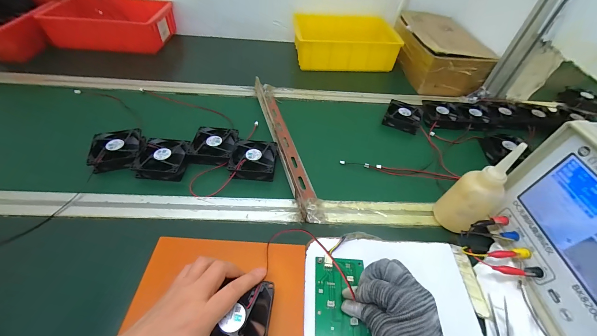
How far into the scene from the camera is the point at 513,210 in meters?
0.363

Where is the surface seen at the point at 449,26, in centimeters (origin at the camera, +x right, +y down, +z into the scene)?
(44.7, -41.8, 74.8)

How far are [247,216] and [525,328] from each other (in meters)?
0.385

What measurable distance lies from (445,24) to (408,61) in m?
0.184

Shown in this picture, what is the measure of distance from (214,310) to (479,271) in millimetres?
354

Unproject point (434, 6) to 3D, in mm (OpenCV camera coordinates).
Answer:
(430, -508, 800)

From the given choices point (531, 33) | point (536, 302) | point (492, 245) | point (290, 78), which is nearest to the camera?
point (536, 302)

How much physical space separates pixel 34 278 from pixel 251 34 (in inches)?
63.47

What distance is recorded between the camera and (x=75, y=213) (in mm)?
397

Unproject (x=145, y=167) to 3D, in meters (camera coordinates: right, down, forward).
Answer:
(-0.263, -0.002, 0.437)

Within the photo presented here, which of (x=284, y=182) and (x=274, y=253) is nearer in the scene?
(x=274, y=253)

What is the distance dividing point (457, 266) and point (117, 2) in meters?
1.100

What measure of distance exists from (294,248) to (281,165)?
0.567 ft

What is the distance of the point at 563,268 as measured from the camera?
299mm

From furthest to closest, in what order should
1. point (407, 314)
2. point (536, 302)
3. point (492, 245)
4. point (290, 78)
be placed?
point (290, 78) → point (492, 245) → point (536, 302) → point (407, 314)

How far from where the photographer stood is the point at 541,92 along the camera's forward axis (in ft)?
2.456

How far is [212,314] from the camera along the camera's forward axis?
24.8 centimetres

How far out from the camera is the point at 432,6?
31.54 inches

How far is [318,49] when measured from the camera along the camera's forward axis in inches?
27.08

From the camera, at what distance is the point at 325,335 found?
291 mm

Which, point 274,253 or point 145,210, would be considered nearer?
point 274,253

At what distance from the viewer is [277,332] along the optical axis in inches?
11.19

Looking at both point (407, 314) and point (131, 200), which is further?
point (131, 200)
